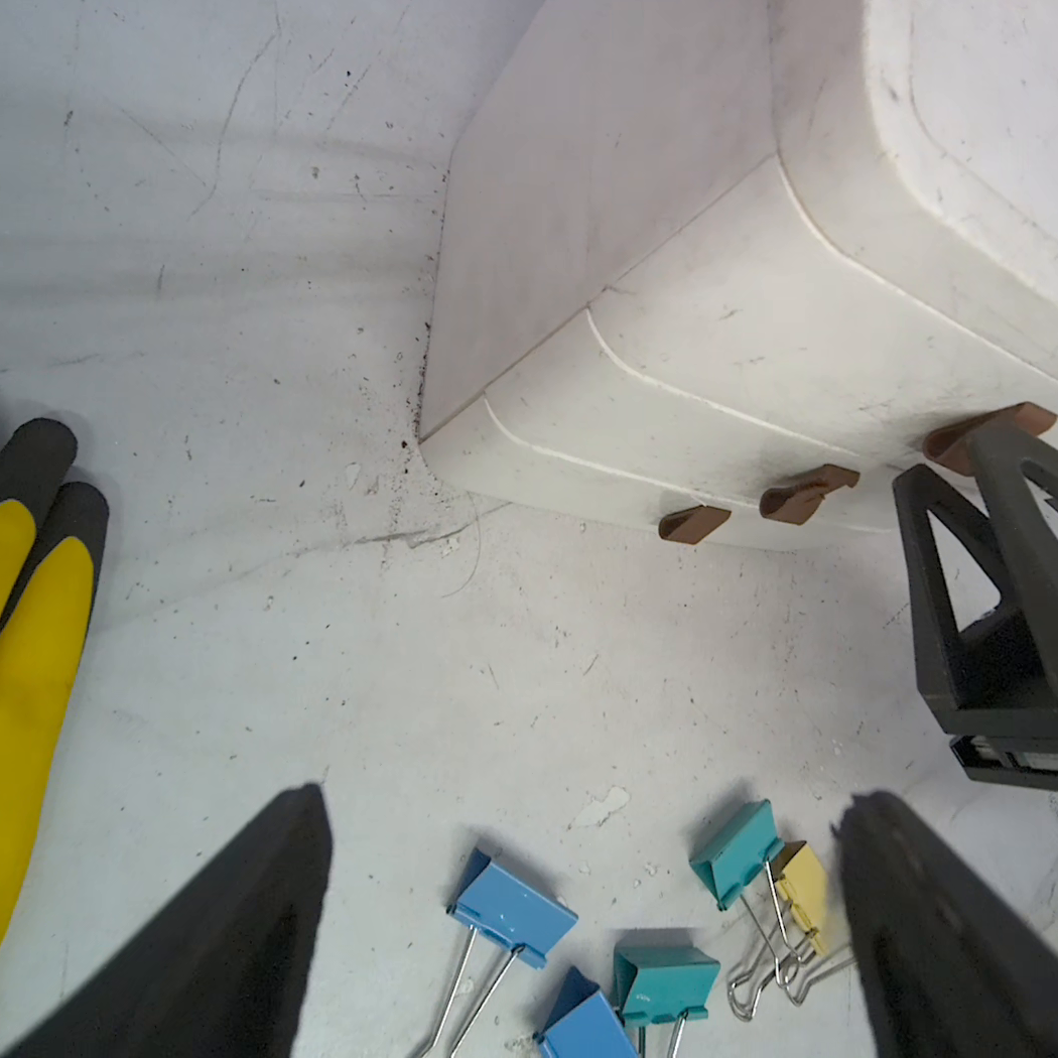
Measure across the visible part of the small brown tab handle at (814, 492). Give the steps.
Real size ≈ 4.4 cm
Edge pixels: (763, 516), (858, 473)
Apparent size = √((858 − 763)² + (516 − 473)²) = 104 px
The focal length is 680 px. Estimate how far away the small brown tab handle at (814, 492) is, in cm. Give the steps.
Depth = focal length × real size / apparent size = 680 × 4.4 / 104 = 28.8 cm
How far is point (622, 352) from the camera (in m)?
0.209
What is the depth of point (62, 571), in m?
0.229
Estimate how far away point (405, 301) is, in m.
0.346
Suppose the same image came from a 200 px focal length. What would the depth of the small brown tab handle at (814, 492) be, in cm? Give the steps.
Depth = focal length × real size / apparent size = 200 × 4.4 / 104 = 8.5 cm
